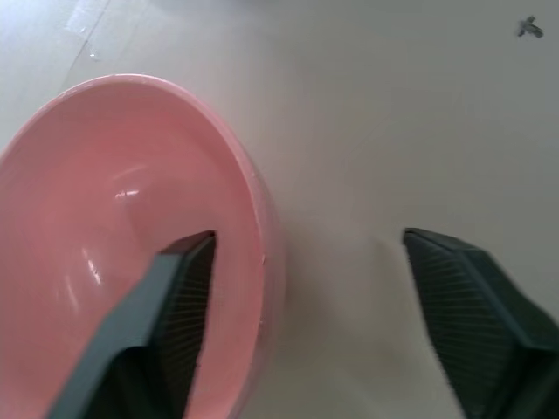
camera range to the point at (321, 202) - 135 millimeters
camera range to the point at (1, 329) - 138 millimeters
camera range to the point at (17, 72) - 248 millimeters
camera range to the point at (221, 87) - 166 millimeters
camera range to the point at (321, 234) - 131 millimeters
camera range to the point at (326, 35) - 148 millimeters
